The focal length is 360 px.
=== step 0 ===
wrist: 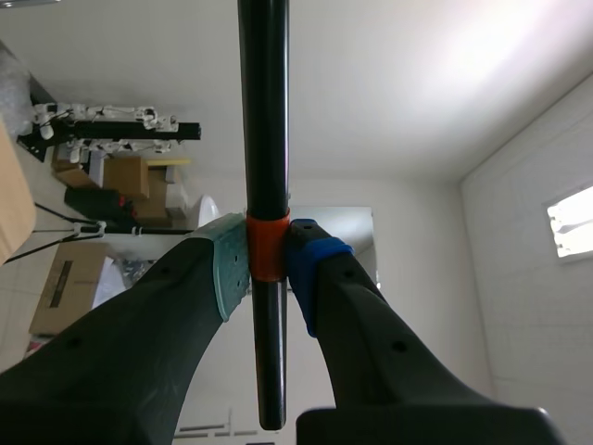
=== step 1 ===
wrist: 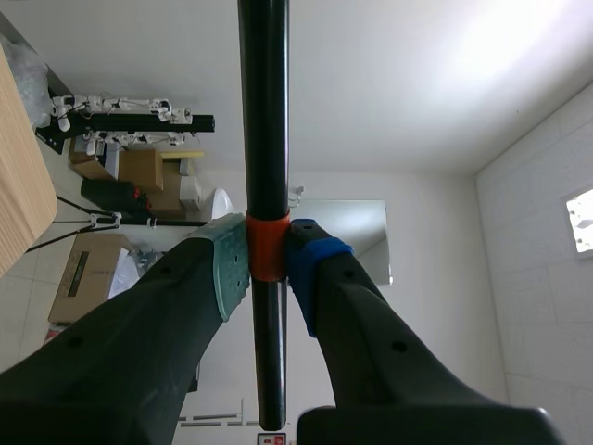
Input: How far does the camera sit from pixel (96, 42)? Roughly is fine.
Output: 1.4 m
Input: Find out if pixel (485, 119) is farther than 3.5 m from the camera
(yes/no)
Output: no
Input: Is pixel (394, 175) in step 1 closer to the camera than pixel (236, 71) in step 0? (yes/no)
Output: no
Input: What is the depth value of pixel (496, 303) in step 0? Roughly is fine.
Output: 2.3 m
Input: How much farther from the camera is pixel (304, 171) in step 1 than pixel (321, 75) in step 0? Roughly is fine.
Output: 1.1 m
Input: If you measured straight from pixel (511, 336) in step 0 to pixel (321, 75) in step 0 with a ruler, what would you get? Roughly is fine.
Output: 1.8 m
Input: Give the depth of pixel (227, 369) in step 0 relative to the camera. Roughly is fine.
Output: 2.2 m
